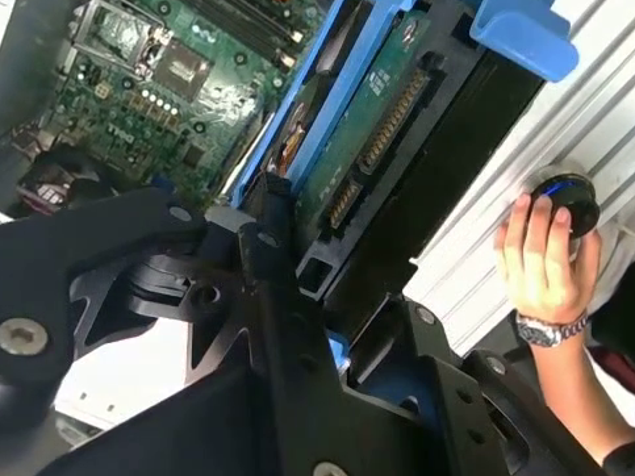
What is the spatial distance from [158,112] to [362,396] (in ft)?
1.432

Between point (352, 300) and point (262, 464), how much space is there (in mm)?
70

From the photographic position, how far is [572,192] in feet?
1.667

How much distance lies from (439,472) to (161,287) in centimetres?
6.5

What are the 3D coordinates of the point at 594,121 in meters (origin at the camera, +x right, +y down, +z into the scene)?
(0.266, -0.111, 0.519)

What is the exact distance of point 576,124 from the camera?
520mm

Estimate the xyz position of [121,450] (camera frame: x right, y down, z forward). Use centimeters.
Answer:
(-2.4, 2.6, 6.0)

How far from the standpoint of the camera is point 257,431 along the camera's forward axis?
0.070m

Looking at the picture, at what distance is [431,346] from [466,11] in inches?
2.75

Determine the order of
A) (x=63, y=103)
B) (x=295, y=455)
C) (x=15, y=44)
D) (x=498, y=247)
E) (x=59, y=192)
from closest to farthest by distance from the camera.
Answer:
(x=295, y=455) → (x=15, y=44) → (x=59, y=192) → (x=63, y=103) → (x=498, y=247)

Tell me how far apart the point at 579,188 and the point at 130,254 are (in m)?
0.504

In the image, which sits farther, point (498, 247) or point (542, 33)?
point (498, 247)

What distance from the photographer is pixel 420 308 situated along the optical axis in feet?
0.424

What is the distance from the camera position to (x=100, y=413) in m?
0.704

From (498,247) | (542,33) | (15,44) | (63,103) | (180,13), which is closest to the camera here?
(542,33)

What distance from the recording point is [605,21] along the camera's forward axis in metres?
0.475

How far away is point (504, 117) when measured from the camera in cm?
11.1

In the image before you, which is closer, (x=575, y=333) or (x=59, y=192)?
(x=59, y=192)

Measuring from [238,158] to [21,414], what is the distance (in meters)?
0.455

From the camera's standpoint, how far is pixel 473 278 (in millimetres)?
607

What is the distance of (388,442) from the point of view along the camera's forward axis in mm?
82

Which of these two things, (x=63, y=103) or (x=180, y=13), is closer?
(x=180, y=13)

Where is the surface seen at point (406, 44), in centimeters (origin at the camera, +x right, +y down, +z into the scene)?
(2.0, -4.4, 12.1)
